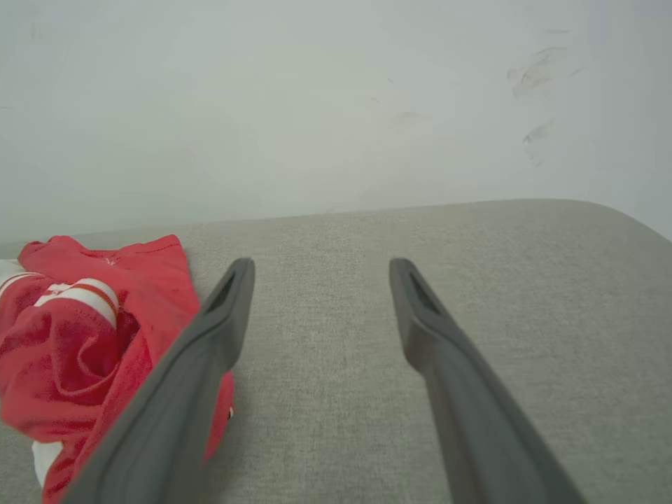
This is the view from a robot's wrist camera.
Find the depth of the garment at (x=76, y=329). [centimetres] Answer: 15.3
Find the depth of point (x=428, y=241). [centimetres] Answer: 33.8
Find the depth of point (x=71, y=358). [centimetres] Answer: 15.0
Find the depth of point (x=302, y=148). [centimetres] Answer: 56.2
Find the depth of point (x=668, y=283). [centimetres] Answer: 27.2
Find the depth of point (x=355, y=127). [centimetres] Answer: 54.5
